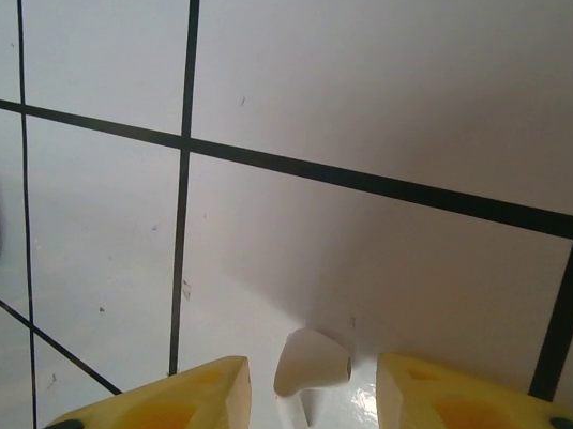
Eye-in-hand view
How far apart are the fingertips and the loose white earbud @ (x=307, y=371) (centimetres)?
0.5
